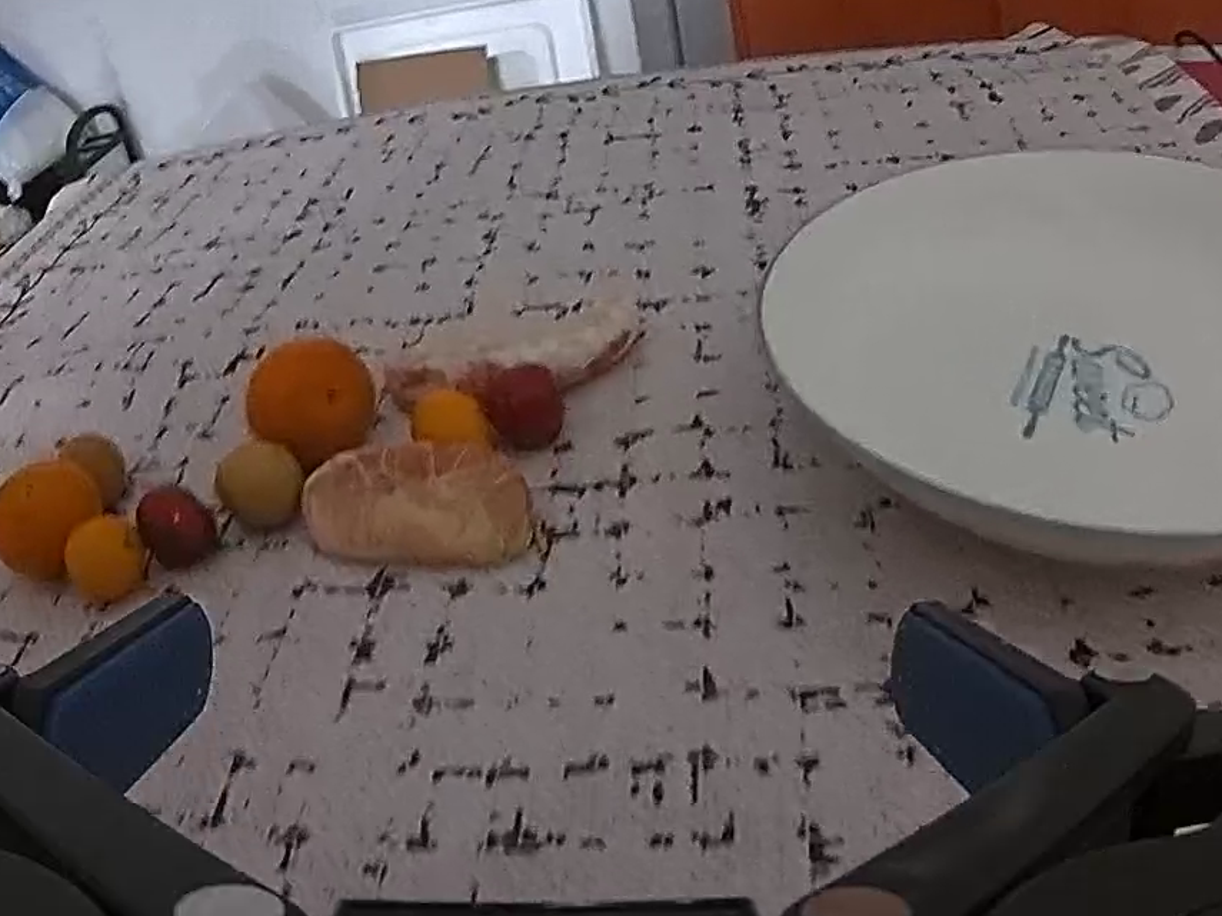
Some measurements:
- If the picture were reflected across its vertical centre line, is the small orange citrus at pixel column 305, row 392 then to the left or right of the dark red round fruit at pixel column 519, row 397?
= right
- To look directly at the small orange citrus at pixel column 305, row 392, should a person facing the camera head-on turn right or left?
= right
